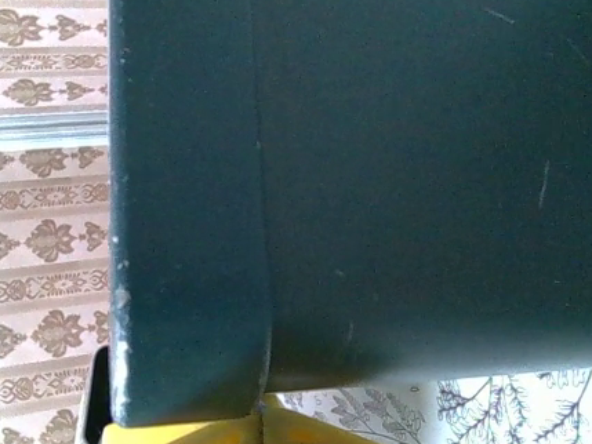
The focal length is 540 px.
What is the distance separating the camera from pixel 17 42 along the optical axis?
0.663m

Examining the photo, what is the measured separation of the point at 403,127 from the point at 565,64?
0.091ft

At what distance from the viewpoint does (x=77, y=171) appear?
0.843 m

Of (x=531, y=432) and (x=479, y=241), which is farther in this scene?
(x=531, y=432)

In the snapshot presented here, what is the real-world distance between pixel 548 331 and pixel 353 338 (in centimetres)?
2.6

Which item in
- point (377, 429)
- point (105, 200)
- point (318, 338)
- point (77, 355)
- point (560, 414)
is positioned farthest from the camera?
point (105, 200)

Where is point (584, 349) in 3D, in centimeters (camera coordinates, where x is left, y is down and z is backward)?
(-3.9, 1.7, -7.5)

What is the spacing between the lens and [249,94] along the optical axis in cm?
6.1

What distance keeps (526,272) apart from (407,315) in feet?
0.056

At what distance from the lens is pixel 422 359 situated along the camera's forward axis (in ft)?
0.219

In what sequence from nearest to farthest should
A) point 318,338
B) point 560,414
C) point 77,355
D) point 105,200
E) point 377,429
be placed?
point 318,338, point 560,414, point 377,429, point 77,355, point 105,200

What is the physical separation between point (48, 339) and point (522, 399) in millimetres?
758

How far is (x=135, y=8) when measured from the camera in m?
0.060

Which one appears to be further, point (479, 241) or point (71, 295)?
point (71, 295)

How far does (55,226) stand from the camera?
804mm

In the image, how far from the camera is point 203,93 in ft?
0.197

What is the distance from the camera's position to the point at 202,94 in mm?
60

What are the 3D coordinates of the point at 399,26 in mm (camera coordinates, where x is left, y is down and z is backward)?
(-13, -25, -69)

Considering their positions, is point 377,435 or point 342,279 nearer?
point 342,279

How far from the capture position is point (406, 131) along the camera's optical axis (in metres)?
0.067

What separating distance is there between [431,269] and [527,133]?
0.076 ft

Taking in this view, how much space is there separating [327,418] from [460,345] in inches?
7.11

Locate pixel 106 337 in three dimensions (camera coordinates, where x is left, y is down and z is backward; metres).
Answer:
(0.279, 0.170, -0.774)
